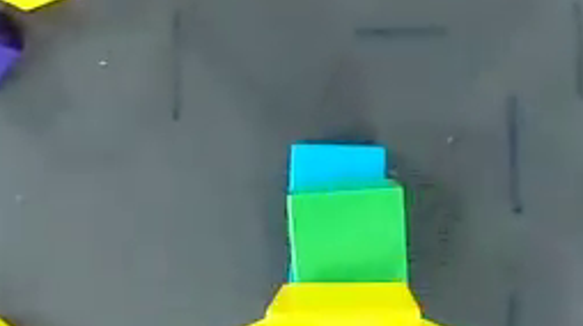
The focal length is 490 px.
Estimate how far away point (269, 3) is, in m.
0.179
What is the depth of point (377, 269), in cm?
12.4
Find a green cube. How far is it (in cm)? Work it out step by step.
Location: (350, 235)
Endpoints: (291, 238), (405, 232)
Apparent span = √((405 - 291)² + (238 - 232)²) = 114 px
True span ≈ 2.9 cm
Distance from the camera = focal length × true span / apparent span = 490 × 2.9 / 114 = 12.5 cm
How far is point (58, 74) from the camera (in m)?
0.175
